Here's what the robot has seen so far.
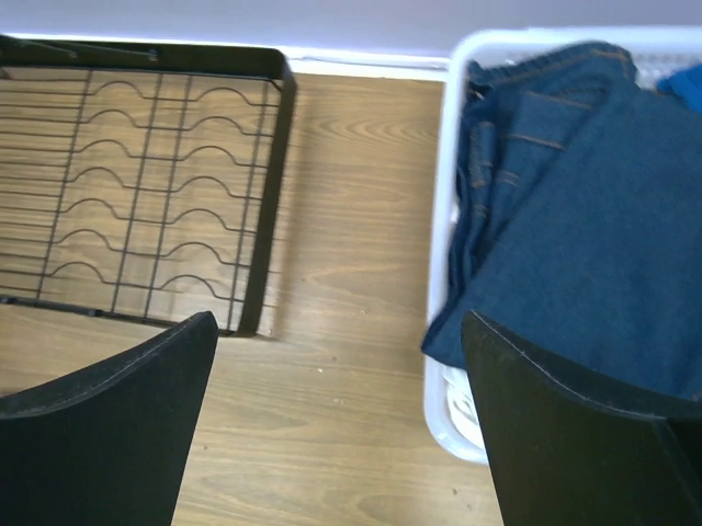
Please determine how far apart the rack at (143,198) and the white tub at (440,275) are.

The distance is about 354 millimeters.

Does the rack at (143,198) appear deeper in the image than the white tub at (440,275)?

yes

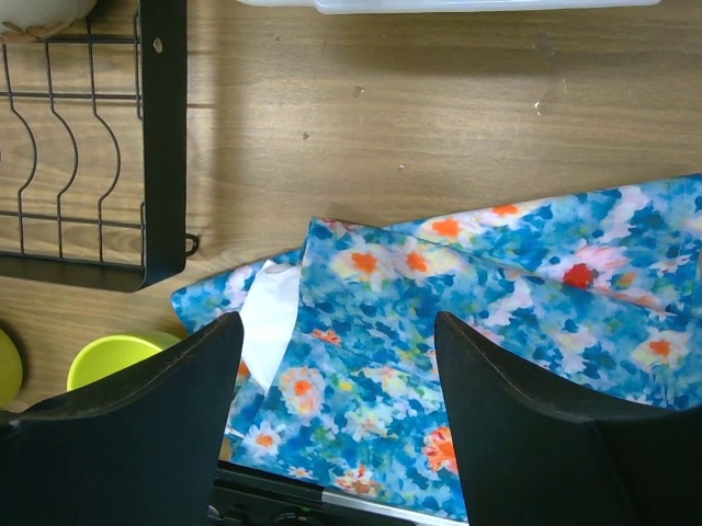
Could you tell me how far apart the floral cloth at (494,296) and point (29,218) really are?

Approximately 373 millimeters.

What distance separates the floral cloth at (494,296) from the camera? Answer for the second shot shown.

Close to 290 millimeters.

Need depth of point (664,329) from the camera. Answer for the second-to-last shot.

About 292 millimeters.

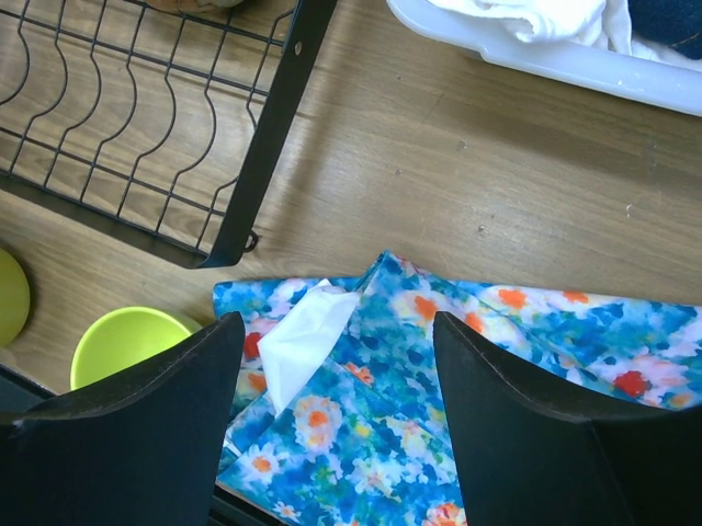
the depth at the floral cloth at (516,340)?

Its depth is about 284 millimeters.

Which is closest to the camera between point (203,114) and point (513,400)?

The nearer one is point (513,400).

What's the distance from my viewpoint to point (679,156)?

Roughly 275 millimeters from the viewpoint.

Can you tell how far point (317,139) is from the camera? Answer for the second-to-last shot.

About 305 millimeters from the camera.

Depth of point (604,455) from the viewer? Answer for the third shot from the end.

64 millimeters, roughly.

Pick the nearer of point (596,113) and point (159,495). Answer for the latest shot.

Going with point (159,495).

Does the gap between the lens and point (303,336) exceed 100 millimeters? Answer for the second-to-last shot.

yes

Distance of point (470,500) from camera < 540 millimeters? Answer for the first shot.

yes

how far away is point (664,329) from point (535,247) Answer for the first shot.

It comes to 102 millimeters.

